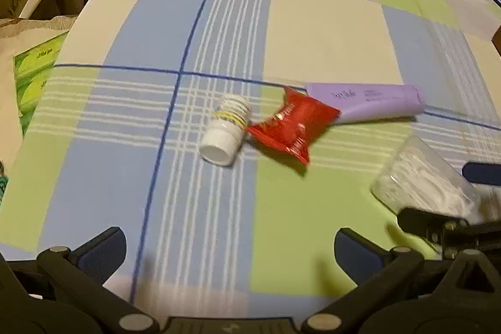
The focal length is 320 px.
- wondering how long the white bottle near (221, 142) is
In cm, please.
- Approximately 5.3 cm.
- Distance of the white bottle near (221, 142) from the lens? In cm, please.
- 21.7 cm from the camera.
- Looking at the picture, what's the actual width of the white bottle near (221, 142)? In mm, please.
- Approximately 26 mm.
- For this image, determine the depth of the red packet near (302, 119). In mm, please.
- Somewhere near 227 mm.
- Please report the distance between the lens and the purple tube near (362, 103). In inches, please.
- Close to 10.1 in.
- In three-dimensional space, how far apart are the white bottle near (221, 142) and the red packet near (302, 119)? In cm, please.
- Looks like 6.1 cm.
